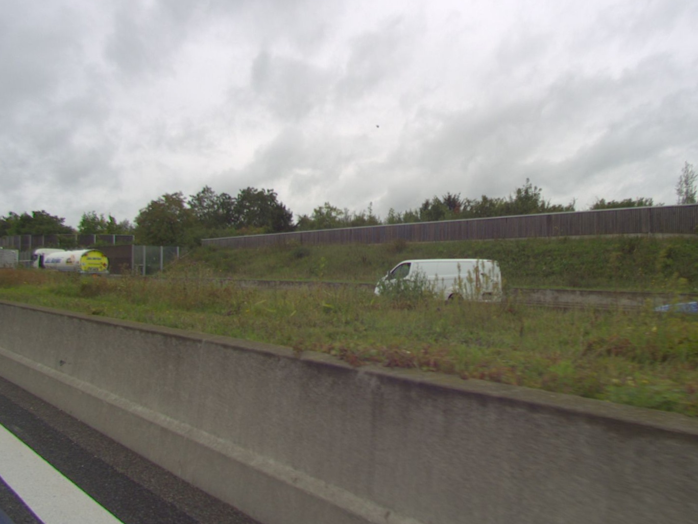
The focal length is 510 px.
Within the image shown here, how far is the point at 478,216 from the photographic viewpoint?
37175 millimetres

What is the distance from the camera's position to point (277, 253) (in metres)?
50.1

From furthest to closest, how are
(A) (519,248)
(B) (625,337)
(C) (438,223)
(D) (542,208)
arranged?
(C) (438,223) > (D) (542,208) > (A) (519,248) > (B) (625,337)

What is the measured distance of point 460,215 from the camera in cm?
3808

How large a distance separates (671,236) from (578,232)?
5028mm

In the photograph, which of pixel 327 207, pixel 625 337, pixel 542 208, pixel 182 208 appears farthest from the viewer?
pixel 182 208

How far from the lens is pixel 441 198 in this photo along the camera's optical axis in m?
44.6

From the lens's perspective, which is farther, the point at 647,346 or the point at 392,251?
the point at 392,251

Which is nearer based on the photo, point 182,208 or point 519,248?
point 519,248

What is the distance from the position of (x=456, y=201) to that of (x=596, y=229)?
15.5 metres

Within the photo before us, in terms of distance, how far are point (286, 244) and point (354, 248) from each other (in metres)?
9.91

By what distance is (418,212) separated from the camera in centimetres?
4303

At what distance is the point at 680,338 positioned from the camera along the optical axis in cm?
386

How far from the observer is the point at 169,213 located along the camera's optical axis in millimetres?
70435

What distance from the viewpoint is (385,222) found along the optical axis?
1745 inches

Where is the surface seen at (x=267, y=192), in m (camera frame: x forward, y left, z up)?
(79.78, 12.55, 10.43)

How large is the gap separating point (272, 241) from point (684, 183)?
3714cm

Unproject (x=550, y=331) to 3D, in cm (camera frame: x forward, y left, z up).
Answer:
(492, -199, -67)

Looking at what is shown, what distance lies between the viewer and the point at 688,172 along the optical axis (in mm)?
29958

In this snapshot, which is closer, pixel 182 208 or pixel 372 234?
pixel 372 234

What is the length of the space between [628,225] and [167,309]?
1091 inches

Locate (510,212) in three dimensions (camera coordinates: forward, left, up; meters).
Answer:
(36.15, -11.75, 3.48)

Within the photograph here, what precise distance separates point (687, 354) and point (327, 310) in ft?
15.0
